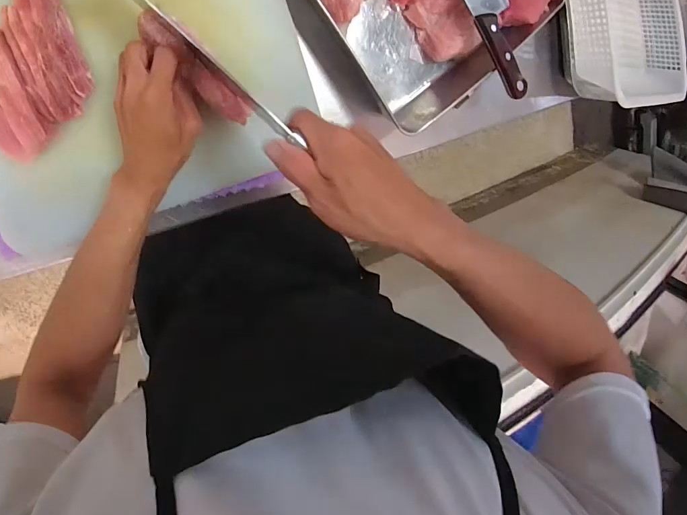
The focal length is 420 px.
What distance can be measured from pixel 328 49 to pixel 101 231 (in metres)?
0.333

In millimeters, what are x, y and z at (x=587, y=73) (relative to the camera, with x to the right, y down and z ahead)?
(485, -302, 623)

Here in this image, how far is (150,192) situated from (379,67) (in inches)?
12.46

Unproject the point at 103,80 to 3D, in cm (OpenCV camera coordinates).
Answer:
(-23.7, -17.7, 33.6)

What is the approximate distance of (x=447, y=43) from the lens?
46.6 centimetres

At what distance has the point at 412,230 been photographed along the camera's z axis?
29.2 centimetres

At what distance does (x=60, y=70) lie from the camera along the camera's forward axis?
298mm

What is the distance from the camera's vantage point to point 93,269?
0.322 meters

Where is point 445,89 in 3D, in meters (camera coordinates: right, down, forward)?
(0.149, -0.218, 0.520)

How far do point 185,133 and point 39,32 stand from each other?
0.188 m

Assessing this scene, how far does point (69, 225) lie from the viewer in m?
0.381

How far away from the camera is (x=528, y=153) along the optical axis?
1.833m

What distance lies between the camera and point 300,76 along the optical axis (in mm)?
414

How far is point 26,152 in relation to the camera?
316 mm

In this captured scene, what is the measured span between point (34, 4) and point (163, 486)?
0.423 meters

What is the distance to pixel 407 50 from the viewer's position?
1.591 ft
